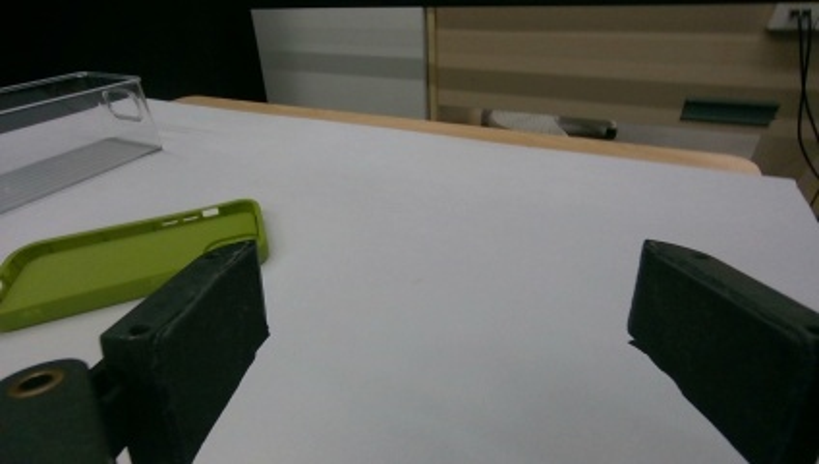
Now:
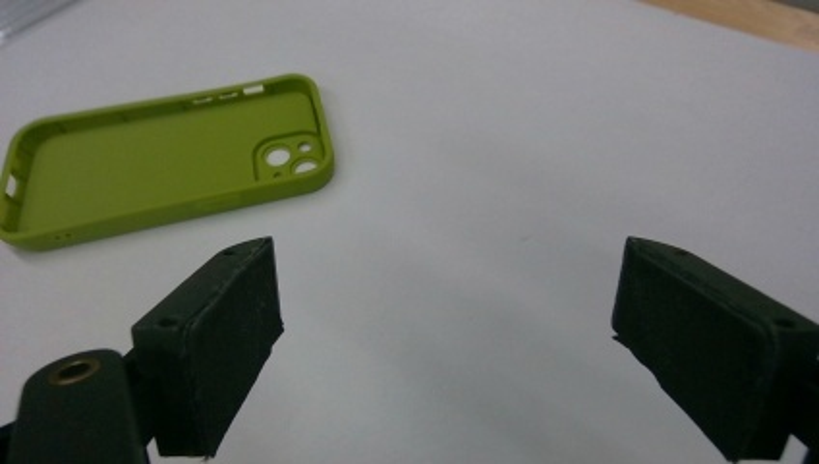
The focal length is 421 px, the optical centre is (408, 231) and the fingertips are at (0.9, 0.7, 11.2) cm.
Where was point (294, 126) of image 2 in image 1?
[239, 231]
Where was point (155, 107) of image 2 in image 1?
[130, 227]
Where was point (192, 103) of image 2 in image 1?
[161, 224]
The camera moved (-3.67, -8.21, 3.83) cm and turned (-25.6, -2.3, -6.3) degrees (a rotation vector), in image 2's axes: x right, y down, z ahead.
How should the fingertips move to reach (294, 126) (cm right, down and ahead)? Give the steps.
Match in image 1: (239, 231)
Lens distortion: small
With the camera's turn undone = (239, 231) rotated by (25.6, 2.3, 6.3) degrees = (252, 11)
Parallax in y = 11 - 126 = -115 px
Pixels from centre = 11 - 231 = -220 px
Depth = (focal length * move down - pixels from centre * move ahead) / parallax = (421 * (-8.21) - (-220) * 3.83) / (-115) = (-3456.41 - (-842.6)) / (-115) = -2613.81 / (-115) = 22.7 cm
Right of the camera = (x - centre x) * depth / focal length = (294 - 408) * 22.7 / 421 = -6.1 cm
Down from the camera = (y - centre y) * depth / focal length = (126 - 231) * 22.7 / 421 = -5.7 cm
Offset = (right, down, depth) - fingertips = (-6.1, -5.7, 22.7) - (0.9, 0.7, 11.2) = (-7.0, -6.4, 11.5) cm
Is that point where the fingertips would close? no
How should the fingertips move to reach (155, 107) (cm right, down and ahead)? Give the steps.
Match in image 1: (130, 227)
Lens distortion: small
With the camera's turn undone = (130, 227) rotated by (25.6, 2.3, 6.3) degrees = (133, -7)
Parallax in y = -7 - 107 = -114 px
Pixels from centre = -7 - 231 = -238 px
Depth = (focal length * move down - pixels from centre * move ahead) / parallax = (421 * (-8.21) - (-238) * 3.83) / (-114) = (-3456.41 - (-911.54)) / (-114) = -2544.87 / (-114) = 22.3 cm
Right of the camera: about -13.5 cm
Down from the camera: about -6.7 cm
Offset = (right, down, depth) - fingertips = (-13.5, -6.7, 22.3) - (0.9, 0.7, 11.2) = (-14.4, -7.4, 11.1) cm
Is that point where the fingertips would close? no
